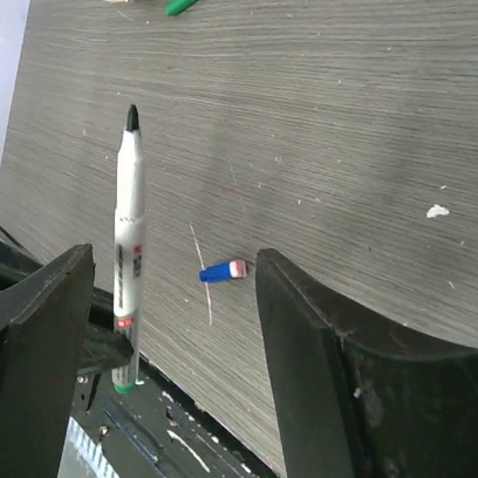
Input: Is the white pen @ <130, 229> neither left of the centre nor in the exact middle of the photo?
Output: No
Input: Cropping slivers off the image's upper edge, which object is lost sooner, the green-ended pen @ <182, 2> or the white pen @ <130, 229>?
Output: The green-ended pen
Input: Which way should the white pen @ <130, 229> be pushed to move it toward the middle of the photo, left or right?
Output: Right
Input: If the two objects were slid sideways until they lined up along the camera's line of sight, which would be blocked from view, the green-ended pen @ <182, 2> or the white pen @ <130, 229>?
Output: The green-ended pen
